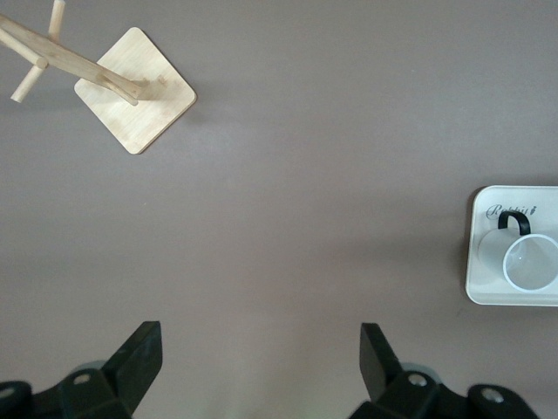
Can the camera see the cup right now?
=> yes
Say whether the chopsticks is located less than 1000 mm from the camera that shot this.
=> not found
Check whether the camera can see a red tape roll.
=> no
